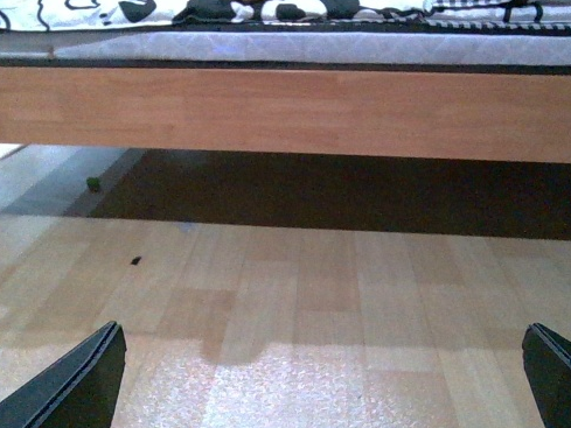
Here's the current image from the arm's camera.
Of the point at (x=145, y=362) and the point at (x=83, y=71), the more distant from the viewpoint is the point at (x=83, y=71).
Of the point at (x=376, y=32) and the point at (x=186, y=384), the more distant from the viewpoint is the point at (x=376, y=32).
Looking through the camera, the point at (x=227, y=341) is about eight hundred seventy millimetres away.
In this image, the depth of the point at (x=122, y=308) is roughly nine hundred twenty-eight millimetres.
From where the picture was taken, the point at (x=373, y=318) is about nine hundred eleven millimetres away.
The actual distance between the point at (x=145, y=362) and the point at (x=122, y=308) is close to one hundred sixty-six millimetres.
